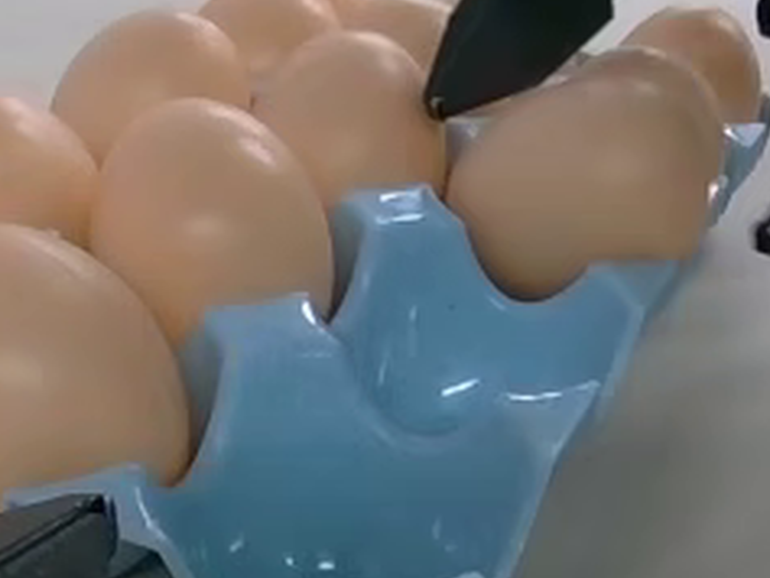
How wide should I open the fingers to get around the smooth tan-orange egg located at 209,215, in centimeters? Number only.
3.4
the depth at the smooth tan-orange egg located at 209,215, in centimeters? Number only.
18.5
